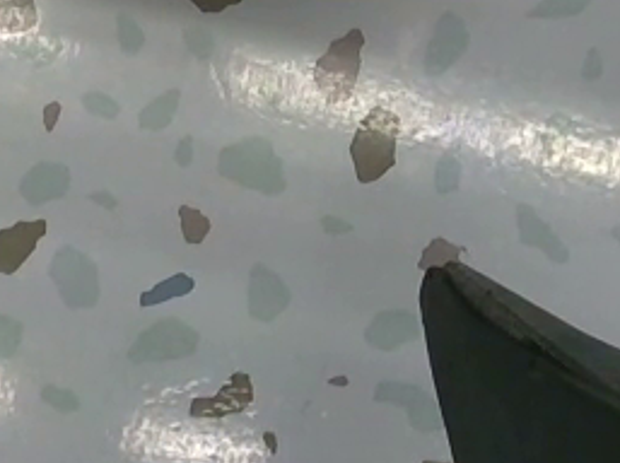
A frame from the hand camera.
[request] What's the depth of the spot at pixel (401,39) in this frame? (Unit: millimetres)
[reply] 260 millimetres
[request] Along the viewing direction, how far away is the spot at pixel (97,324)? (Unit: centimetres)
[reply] 26.7 centimetres
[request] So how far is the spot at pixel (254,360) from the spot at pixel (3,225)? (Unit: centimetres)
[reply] 8.2 centimetres
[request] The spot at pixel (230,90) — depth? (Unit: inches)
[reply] 10.3 inches
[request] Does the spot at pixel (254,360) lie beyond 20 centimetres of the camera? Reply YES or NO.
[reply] YES
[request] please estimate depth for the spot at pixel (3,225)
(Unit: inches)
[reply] 10.5 inches
